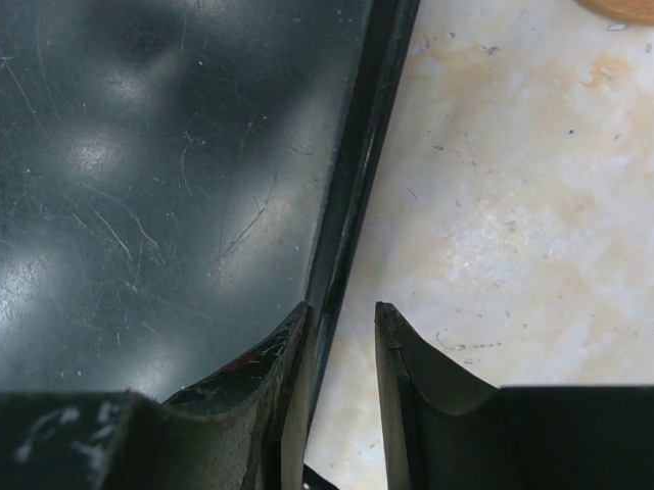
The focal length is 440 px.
Input: Estimate the real-world distance between the point at (220, 360) and the point at (49, 303).
Output: 78 millimetres
Input: please estimate depth for the point at (347, 469)
Output: 210 millimetres
Input: Has the point at (422, 432) got more than 99 millimetres of space between it and the camera? Reply YES or NO.
Output: NO
Input: In this image, is the point at (360, 342) over 340 millimetres away from the camera? Reply YES or NO.
Output: NO
Input: Along the viewing direction, how far away is the point at (49, 303)?
Output: 199 millimetres
Input: Is the point at (220, 360) more distant from the camera than 420 millimetres? Reply YES or NO.
Output: NO
Input: I'd like to know which is nearer the camera: the point at (396, 353) or the point at (102, 294).
Output: The point at (396, 353)
Input: Now find how far the point at (422, 432) is from the point at (396, 353).
Output: 37 millimetres
